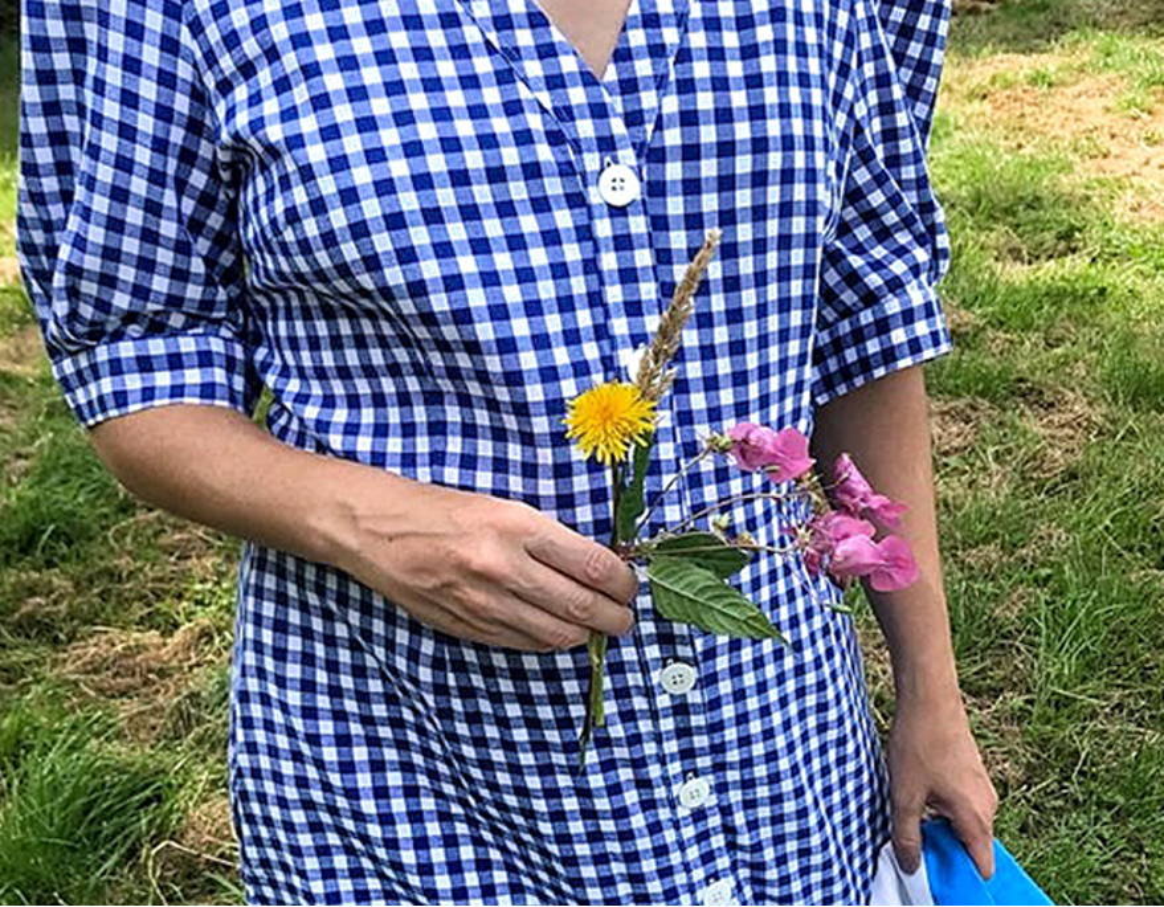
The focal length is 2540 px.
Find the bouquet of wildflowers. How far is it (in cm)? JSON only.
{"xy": [711, 544], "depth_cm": 115.4}
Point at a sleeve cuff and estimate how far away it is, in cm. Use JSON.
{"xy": [156, 375], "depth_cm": 123.8}
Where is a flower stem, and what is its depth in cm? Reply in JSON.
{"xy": [599, 640], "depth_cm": 118.1}
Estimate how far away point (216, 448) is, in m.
1.240
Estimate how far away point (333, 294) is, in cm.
120.3
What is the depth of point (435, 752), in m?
1.283
